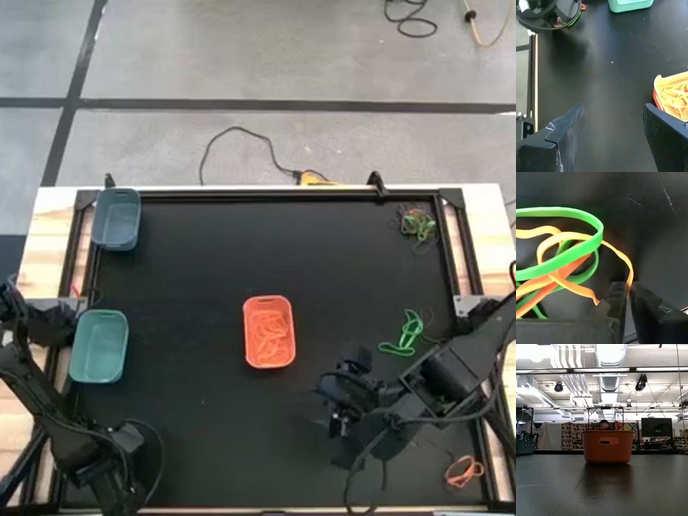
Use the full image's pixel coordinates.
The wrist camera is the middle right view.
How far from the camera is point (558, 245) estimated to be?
89 millimetres

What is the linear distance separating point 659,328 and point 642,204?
0.172ft

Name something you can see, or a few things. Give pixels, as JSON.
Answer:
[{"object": "orange strand", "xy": [628, 262]}]

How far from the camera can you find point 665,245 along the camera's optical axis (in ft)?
0.270

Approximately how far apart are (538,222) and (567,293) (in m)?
0.055

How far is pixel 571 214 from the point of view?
0.077 meters

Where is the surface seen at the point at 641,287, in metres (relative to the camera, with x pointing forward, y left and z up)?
(0.089, -0.023, -0.017)

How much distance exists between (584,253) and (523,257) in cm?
4.2

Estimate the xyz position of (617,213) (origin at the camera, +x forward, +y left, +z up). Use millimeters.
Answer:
(74, -8, 21)

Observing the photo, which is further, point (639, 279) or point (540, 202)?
point (639, 279)

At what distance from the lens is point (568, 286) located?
92mm

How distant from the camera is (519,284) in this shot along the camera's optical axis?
0.099 m

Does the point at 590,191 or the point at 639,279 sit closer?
the point at 590,191

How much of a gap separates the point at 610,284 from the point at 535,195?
0.220 ft

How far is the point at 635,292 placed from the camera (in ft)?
0.277

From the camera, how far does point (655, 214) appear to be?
0.238 feet

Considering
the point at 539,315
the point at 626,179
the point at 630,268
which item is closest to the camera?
the point at 626,179

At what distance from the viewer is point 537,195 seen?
0.072 meters
